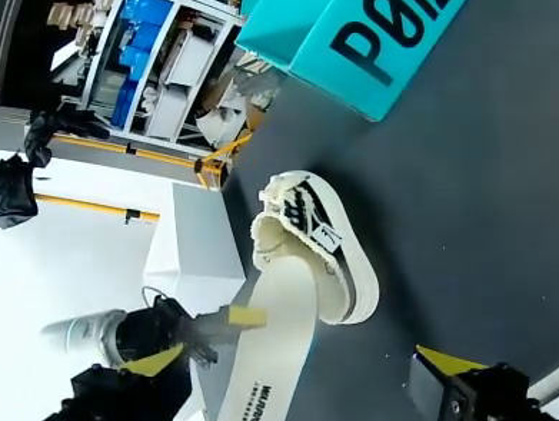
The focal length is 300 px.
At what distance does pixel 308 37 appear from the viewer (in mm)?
281

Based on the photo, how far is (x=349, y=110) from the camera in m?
0.442

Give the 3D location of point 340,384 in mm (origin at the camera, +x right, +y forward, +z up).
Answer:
(78, 340, -226)

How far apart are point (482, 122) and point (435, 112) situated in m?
0.065

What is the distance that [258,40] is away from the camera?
0.518m

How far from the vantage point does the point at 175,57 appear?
2.020 metres

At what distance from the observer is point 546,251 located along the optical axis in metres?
0.182

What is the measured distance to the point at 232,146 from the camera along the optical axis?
233.5 cm

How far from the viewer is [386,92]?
35.3cm

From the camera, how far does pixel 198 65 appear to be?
208.8 centimetres

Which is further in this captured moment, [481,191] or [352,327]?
[352,327]

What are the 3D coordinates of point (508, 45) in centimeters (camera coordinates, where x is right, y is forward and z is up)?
(25.3, 23.2, 20.3)

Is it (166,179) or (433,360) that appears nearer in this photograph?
(433,360)

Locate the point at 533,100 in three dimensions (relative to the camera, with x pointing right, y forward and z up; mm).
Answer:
(250, 207, 122)

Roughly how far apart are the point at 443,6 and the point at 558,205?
28.3 centimetres

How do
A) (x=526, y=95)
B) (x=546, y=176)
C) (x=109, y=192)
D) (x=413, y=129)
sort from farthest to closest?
(x=109, y=192), (x=413, y=129), (x=526, y=95), (x=546, y=176)

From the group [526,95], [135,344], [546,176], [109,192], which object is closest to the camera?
[546,176]

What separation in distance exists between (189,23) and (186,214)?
2.018 metres

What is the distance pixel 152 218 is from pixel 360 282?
1517 mm

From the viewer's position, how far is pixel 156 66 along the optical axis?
2108mm

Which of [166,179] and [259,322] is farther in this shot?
[166,179]

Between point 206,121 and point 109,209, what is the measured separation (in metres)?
1.455

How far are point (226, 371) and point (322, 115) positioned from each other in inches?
22.53
